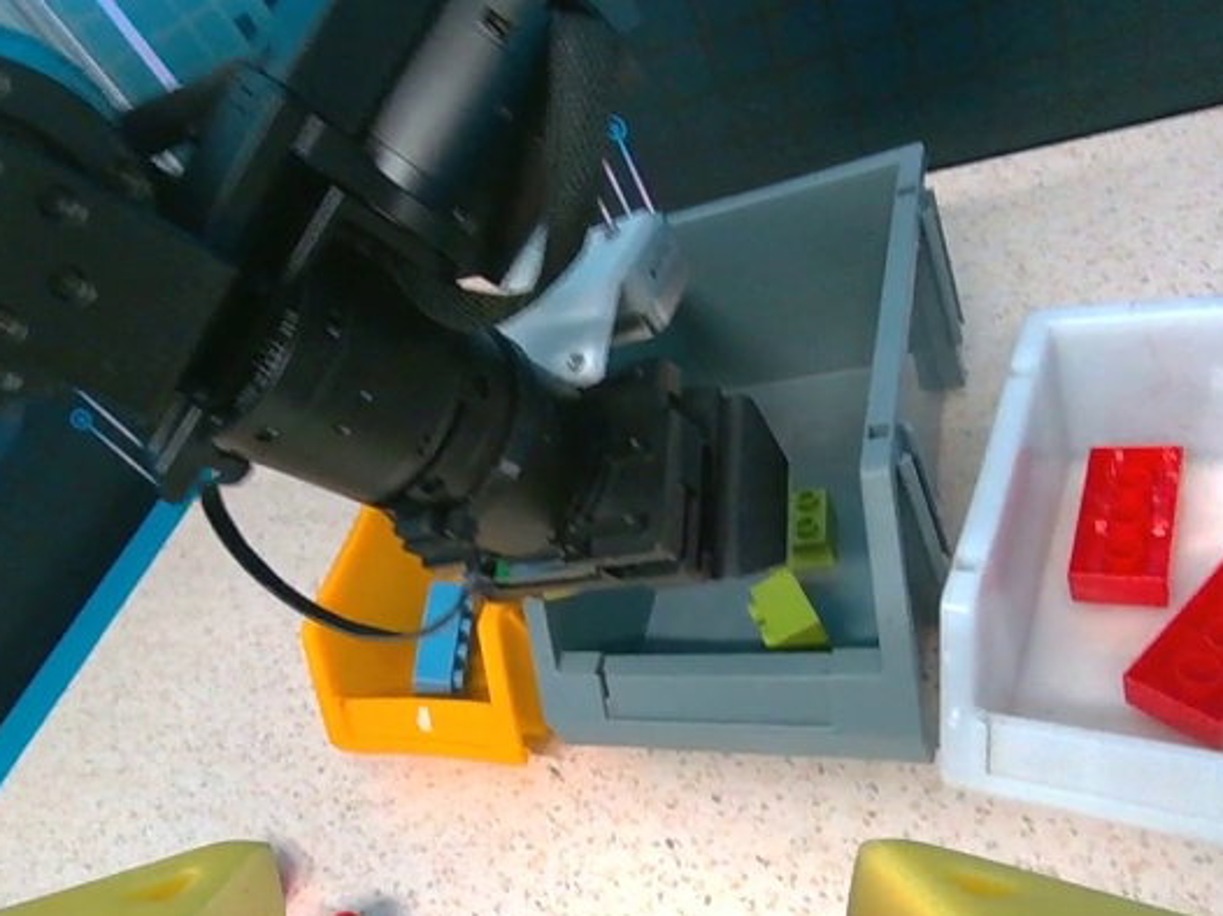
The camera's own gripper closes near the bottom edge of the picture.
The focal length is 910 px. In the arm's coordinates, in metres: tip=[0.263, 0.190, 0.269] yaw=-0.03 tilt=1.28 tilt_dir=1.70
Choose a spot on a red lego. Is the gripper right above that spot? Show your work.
Red lego: at (1214, 661)
Going straight down, the gripper lands: below the image
Offset right in the image ≈ 0.121 m
Offset up in the image ≈ 0.141 m
Image right, in the arm's axes = (cos(yaw), sin(yaw)) = (cos(-0.03), sin(-0.03)) = (1.000, -0.030)
Image up, in the arm's axes = (-sin(yaw), cos(yaw)) = (0.030, 1.000)
Move = offset right × image right + offset up × image up = 0.121 × (1.000, -0.030) + 0.141 × (0.030, 1.000) = (0.125, 0.137) m
Goal = tip + move = (0.263, 0.190) + (0.125, 0.137) = (0.388, 0.327) m
Length of the move = √(0.125² + 0.137²) = 0.185 m
Lined up (within 0.02 m)? 0.185 ≥ 0.02, so no
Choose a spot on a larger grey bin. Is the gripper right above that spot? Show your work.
Larger grey bin: at (821, 305)
Going straight down, the gripper lands: below the image
Offset right in the image ≈ 0.048 m
Offset up in the image ≈ 0.371 m
Image right, in the arm's axes = (cos(yaw), sin(yaw)) = (cos(-0.03), sin(-0.03)) = (1.000, -0.030)
Image up, in the arm's axes = (-sin(yaw), cos(yaw)) = (0.030, 1.000)
Move = offset right × image right + offset up × image up = 0.048 × (1.000, -0.030) + 0.371 × (0.030, 1.000) = (0.059, 0.370) m
Goal = tip + move = (0.263, 0.190) + (0.059, 0.370) = (0.322, 0.560) m
Length of the move = √(0.059² + 0.370²) = 0.375 m
Lined up (within 0.02 m)? 0.375 ≥ 0.02, so no
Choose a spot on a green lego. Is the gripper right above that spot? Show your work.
Green lego: at (782, 610)
Going straight down, the gripper lands: below the image
Offset right in the image ≈ -0.010 m
Offset up in the image ≈ 0.207 m
Image right, in the arm's axes = (cos(yaw), sin(yaw)) = (cos(-0.03), sin(-0.03)) = (1.000, -0.030)
Image up, in the arm's axes = (-sin(yaw), cos(yaw)) = (0.030, 1.000)
Move = offset right × image right + offset up × image up = -0.010 × (1.000, -0.030) + 0.207 × (0.030, 1.000) = (-0.004, 0.207) m
Goal = tip + move = (0.263, 0.190) + (-0.004, 0.207) = (0.259, 0.397) m
Length of the move = √((-0.004)² + 0.207²) = 0.207 m
Lined up (within 0.02 m)? 0.207 ≥ 0.02, so no
